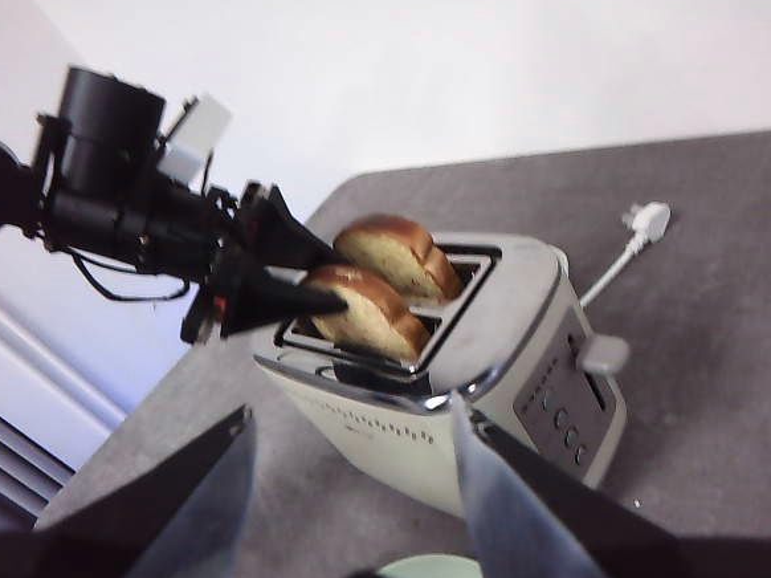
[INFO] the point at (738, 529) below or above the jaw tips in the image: below
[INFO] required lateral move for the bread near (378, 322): right
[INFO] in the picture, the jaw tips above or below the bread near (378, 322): below
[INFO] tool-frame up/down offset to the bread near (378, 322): 8 cm down
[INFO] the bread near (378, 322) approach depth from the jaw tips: 25 cm
